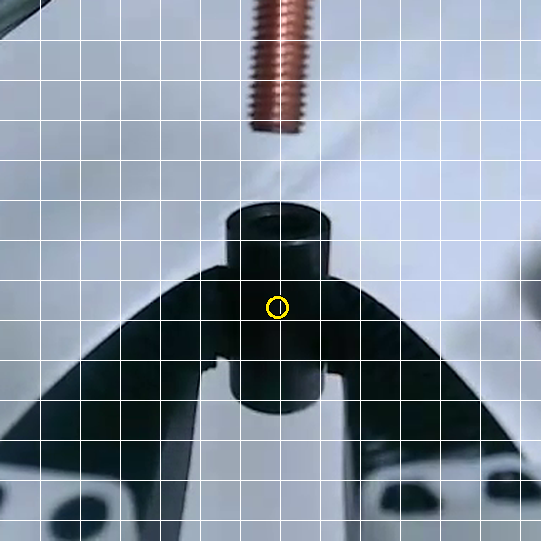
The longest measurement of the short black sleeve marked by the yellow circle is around 4.6 cm.
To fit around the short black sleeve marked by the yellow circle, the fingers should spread 2.3 cm.
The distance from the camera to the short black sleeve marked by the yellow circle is 13.0 cm.
